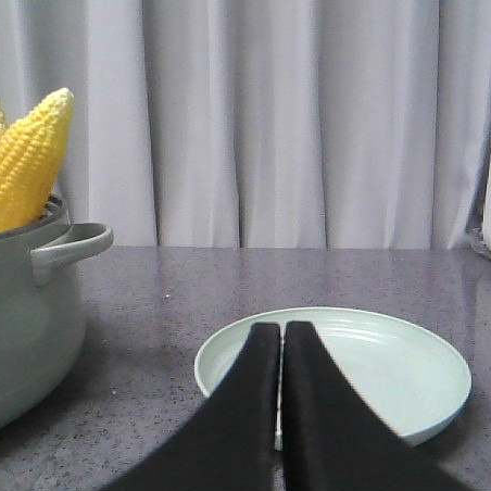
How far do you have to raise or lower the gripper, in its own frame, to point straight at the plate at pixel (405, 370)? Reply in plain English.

The plate at pixel (405, 370) is 0.181 m down.

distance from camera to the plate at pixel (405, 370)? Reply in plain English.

The depth is 0.415 m.

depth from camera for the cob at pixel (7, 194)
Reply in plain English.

0.348 m or so.

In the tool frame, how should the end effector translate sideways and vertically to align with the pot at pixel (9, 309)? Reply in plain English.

Go 0.163 m left and 0.093 m down.

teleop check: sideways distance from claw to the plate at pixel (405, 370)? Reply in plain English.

It's 0.096 m right.

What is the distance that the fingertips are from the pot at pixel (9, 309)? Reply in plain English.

The gap is 0.266 m.

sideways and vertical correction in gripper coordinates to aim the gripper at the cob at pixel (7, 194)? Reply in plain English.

Move the gripper 0.175 m left and 0.034 m down.

